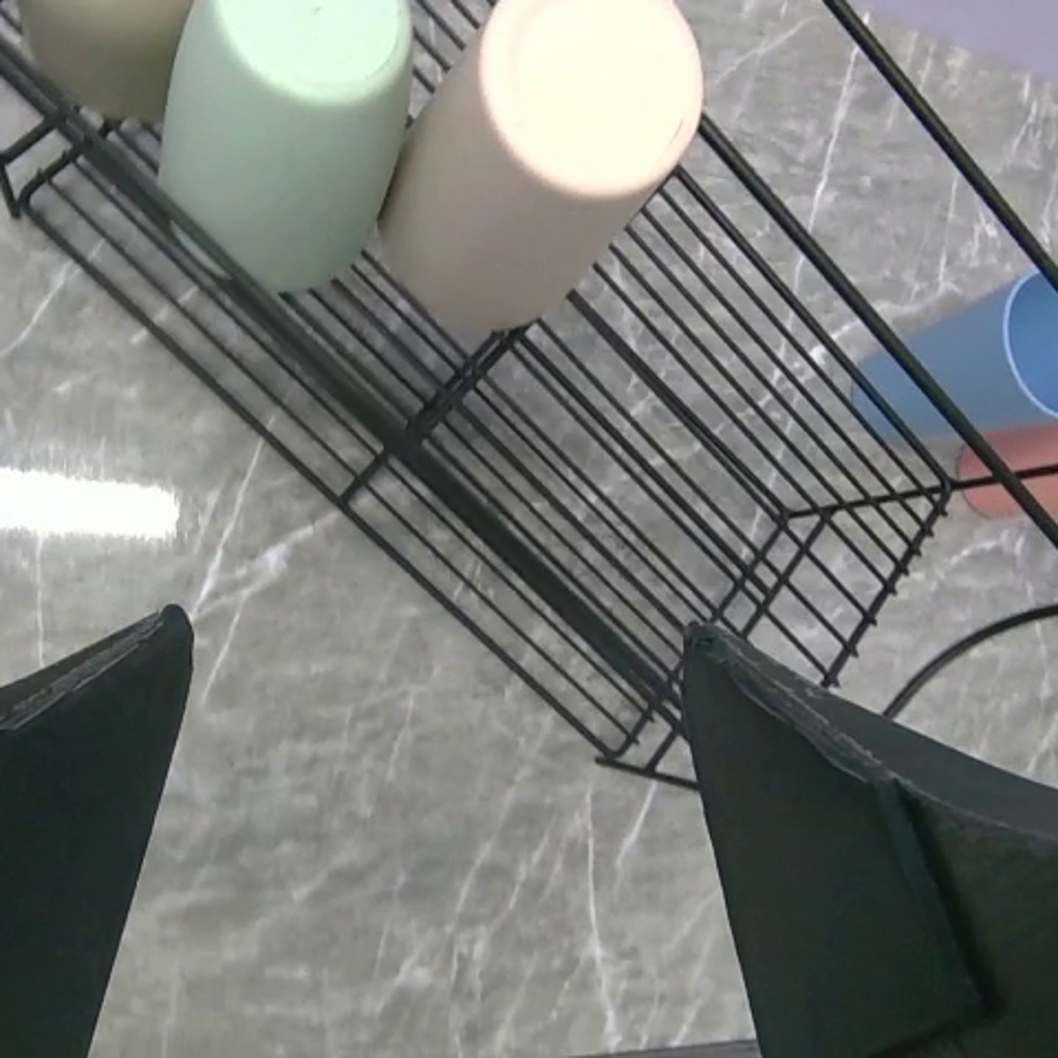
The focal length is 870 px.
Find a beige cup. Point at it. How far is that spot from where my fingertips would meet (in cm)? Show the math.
Where the fingertips would meet: pixel (434, 637), depth: about 14.9 cm
Beige cup: pixel (567, 111), depth: about 21.6 cm
Forward = object depth - fingertip depth = 21.6 - 14.9 = 6.7 cm
Right of the fingertips: about 3.1 cm
Down from the fingertips: about -12.4 cm
Straight-line distance = sqrt(forward^2 + right^2 + down^2) = sqrt(6.7^2 + 3.1^2 + (-12.4)^2) = 14.4 cm
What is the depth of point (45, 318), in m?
0.422
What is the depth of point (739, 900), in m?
0.116
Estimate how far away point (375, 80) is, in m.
0.224
